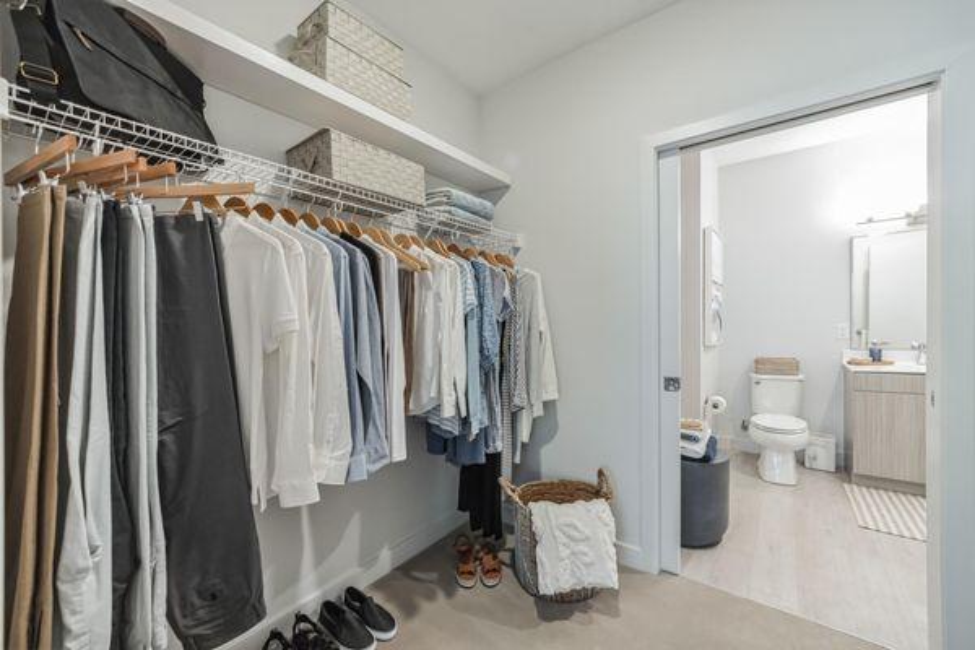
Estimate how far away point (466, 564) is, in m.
1.96
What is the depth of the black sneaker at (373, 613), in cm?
163.9
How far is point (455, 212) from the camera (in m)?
1.99
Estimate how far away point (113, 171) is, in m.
0.95
